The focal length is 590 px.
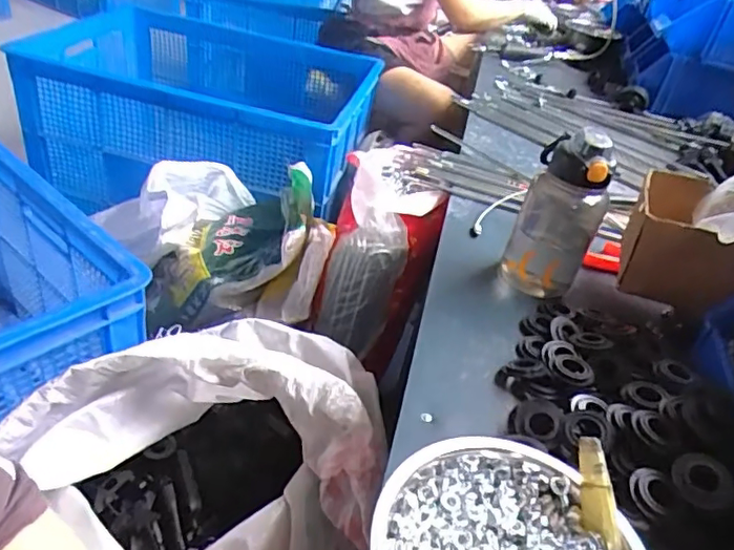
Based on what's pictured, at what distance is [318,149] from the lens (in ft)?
4.154

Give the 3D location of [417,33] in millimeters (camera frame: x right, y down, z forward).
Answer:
(147, -703, 1701)

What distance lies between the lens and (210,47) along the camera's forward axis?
1696 millimetres

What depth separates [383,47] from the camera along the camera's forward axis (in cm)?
170.8

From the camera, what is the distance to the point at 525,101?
1.369 meters

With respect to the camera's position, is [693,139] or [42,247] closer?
[42,247]

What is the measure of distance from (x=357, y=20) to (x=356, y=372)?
4.050 ft

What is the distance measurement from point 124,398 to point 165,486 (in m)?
0.182

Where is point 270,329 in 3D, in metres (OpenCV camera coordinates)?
(-0.134, 0.075, 0.810)

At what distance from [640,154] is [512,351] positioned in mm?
757

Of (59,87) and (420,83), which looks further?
(420,83)

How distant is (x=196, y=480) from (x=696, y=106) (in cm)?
140.0

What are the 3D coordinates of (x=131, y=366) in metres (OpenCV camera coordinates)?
(-0.258, 0.101, 0.641)

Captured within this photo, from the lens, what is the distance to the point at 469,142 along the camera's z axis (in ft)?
3.715

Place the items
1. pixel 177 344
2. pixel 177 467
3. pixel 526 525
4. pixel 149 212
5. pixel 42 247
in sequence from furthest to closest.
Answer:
1. pixel 149 212
2. pixel 42 247
3. pixel 177 467
4. pixel 177 344
5. pixel 526 525

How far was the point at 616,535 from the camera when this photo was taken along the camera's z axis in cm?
40.4

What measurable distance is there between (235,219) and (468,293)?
0.622 metres

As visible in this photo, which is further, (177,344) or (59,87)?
(59,87)

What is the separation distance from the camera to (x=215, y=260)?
1.034 metres

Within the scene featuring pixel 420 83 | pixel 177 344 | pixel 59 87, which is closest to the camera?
pixel 177 344

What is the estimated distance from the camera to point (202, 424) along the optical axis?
2.833 feet

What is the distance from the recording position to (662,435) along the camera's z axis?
49.9 cm

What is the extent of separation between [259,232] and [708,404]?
842 millimetres
